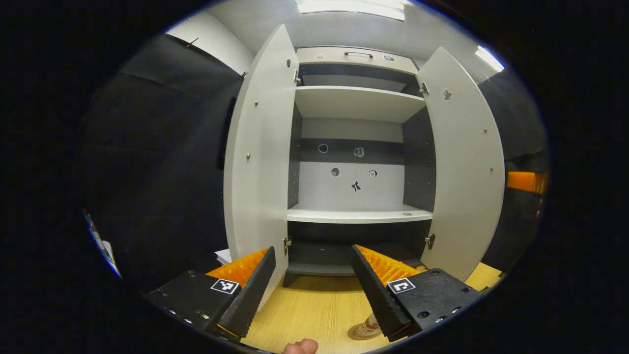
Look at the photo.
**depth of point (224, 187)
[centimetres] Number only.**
16.2

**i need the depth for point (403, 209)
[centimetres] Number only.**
50.6

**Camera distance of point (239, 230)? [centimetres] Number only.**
17.3

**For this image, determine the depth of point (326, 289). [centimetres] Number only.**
41.8

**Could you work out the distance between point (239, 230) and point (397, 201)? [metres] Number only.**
0.676

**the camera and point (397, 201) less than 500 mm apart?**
No.

